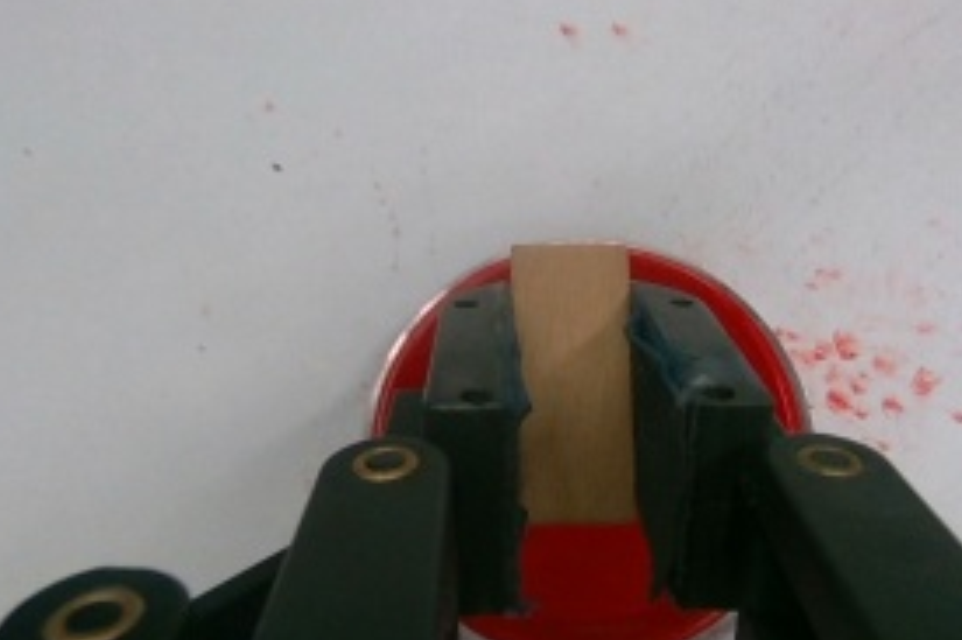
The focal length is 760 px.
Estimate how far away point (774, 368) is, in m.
0.135
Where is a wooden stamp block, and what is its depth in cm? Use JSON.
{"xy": [568, 382], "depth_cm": 10.3}
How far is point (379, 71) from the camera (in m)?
0.176
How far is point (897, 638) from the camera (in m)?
0.056
